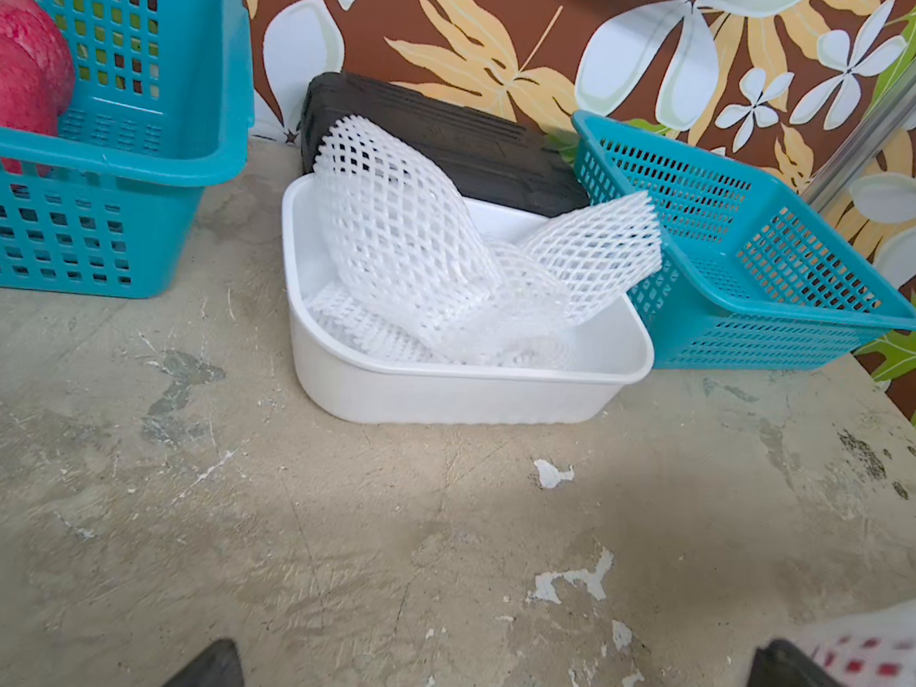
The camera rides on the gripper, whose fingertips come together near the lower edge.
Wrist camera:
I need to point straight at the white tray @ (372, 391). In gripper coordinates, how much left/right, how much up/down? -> It's 67 mm left and 42 mm down in the gripper's frame.
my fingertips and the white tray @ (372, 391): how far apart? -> 197 mm in a straight line.
